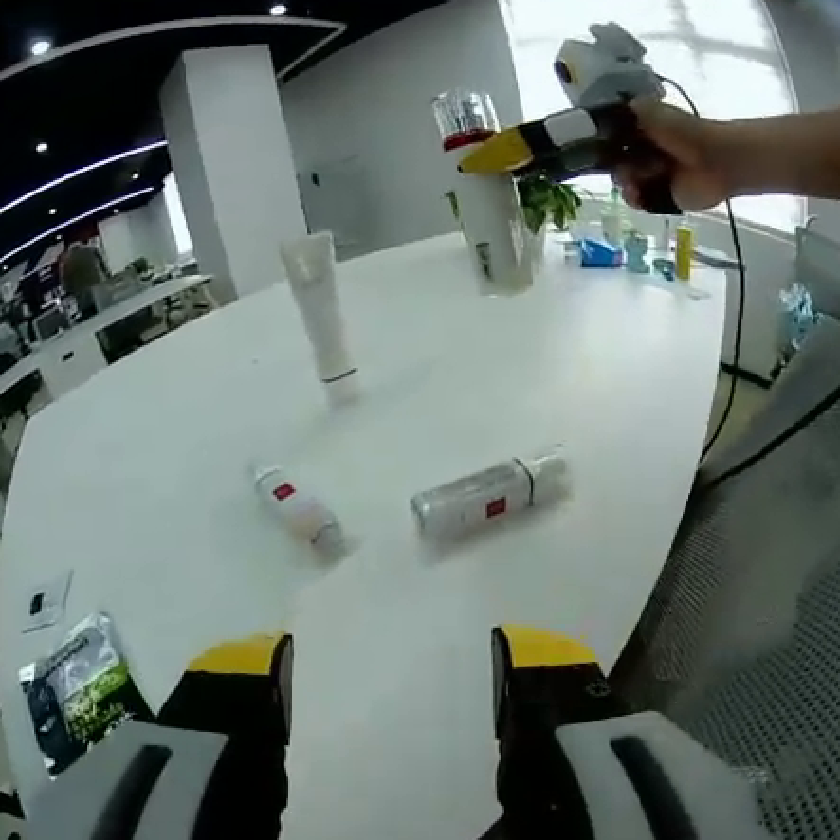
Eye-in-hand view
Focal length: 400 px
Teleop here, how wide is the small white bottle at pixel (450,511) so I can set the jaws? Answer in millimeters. 35 millimeters.
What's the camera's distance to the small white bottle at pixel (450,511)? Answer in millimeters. 256 millimeters.
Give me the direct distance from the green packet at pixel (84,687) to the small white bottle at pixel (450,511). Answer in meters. 0.299 meters.
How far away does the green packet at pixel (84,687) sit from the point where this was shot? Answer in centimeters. 18.7 centimeters.
